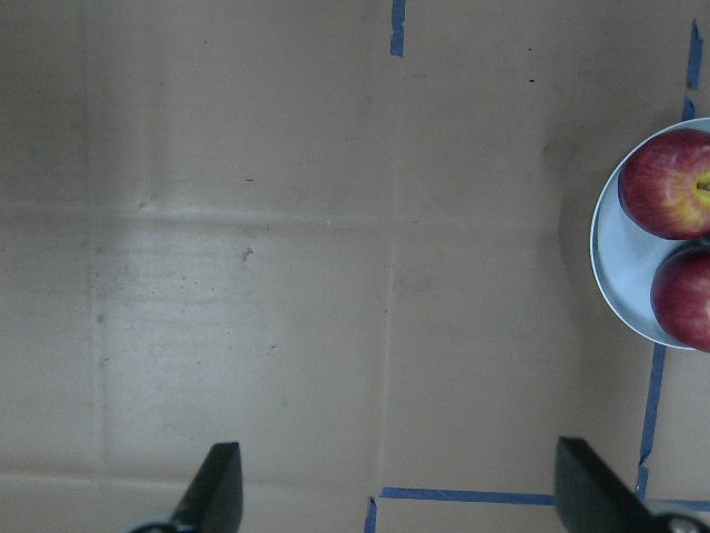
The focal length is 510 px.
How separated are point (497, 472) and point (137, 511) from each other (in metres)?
0.325

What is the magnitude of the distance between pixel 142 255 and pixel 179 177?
0.240ft

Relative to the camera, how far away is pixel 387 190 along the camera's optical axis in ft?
1.377

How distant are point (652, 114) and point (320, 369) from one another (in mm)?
342

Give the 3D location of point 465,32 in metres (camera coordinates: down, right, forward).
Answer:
(-0.181, 0.081, 0.402)

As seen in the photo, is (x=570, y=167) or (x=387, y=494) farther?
(x=387, y=494)

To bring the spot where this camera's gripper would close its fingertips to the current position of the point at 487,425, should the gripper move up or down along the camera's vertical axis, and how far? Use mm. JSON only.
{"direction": "down", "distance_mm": 81}

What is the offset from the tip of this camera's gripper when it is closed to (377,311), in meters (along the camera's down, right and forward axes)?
(-0.019, 0.003, 0.274)

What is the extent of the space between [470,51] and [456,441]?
32.5 centimetres

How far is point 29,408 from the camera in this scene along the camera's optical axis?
1.472ft

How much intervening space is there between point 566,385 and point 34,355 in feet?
1.506

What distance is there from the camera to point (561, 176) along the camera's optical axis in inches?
16.38

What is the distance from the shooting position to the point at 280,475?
454 millimetres

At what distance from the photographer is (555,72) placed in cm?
40.6

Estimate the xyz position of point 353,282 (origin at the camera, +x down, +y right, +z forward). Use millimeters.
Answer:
(16, -7, 430)

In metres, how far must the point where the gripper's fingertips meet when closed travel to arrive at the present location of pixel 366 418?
0.296

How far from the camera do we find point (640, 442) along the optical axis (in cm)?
44.6

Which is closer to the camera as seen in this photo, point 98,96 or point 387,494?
point 98,96

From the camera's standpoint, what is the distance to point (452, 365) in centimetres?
43.9

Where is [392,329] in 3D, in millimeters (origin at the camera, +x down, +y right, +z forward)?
(56, 26, 435)

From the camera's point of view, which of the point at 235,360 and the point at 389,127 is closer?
the point at 389,127

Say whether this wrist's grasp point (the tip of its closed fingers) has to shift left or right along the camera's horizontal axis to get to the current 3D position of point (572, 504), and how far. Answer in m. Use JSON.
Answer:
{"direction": "right", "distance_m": 0.044}

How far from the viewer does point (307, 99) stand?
0.410m

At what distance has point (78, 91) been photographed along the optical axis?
0.411 metres

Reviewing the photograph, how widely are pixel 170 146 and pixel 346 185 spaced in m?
0.147
